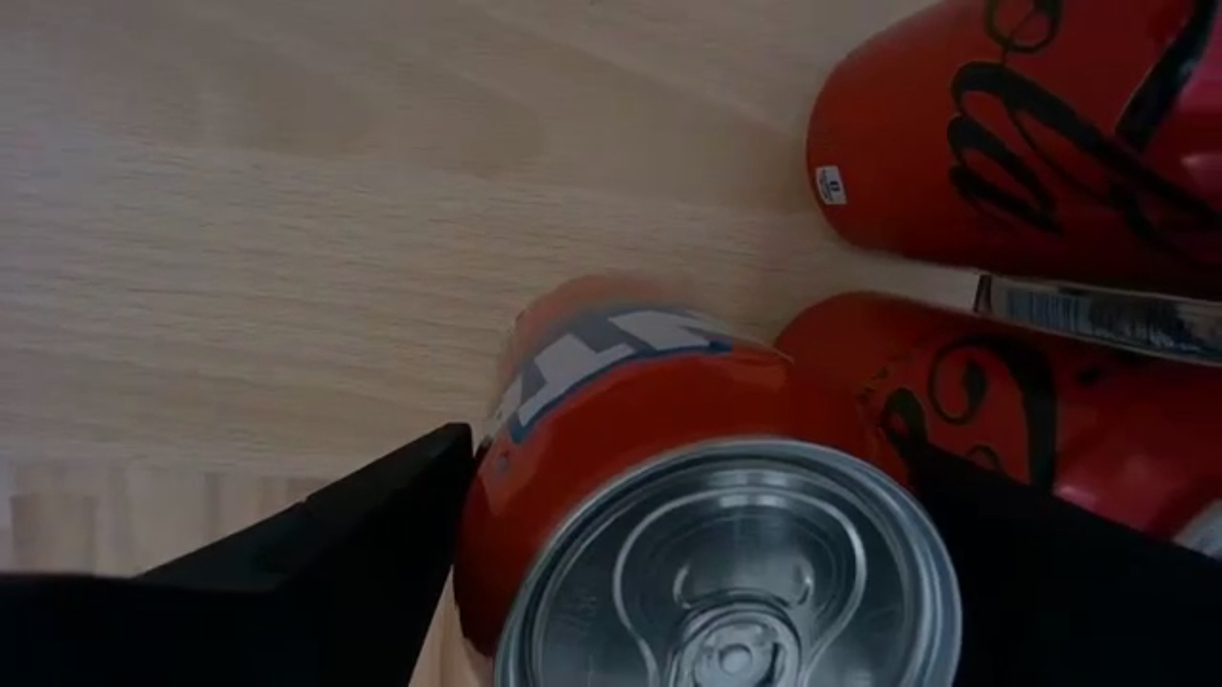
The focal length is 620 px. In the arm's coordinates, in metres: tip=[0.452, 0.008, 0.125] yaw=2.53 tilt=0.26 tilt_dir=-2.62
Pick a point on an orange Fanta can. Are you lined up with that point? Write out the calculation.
Orange Fanta can: pixel (631, 413)
Going straight down, the gripper lands at: (672, 456)
Gap right in the image ~ -0.012 m
Gap up in the image ~ 0.016 m
Image right, in the arm's axes = (cos(yaw), sin(yaw)) = (cos(2.53), sin(2.53)) = (-0.819, 0.574)
Image up, in the arm's axes = (-sin(yaw), cos(yaw)) = (-0.574, -0.819)
Move = gap right * image right + gap up * image up = -0.012 * (-0.819, 0.574) + 0.016 * (-0.574, -0.819) = (0.001, -0.020) m
Goal = tip + move = (0.452, 0.008) + (0.001, -0.020) = (0.453, -0.012) m
Length of the move = sqrt(0.001**2 + (-0.020)**2) = 0.02002 m
Lined up (within 0.02 m)? 0.02002 >= 0.02, so no
